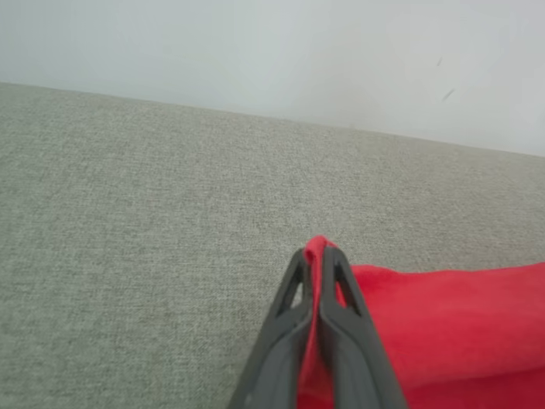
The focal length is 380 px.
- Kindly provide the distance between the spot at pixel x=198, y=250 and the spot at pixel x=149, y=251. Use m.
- About 0.020 m.
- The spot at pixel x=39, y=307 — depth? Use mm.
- About 138 mm.
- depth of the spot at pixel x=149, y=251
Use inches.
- About 6.5 in.
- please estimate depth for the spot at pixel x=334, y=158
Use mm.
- About 262 mm.
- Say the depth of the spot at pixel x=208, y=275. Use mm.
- About 159 mm.
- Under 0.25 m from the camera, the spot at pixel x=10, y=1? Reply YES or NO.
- NO.
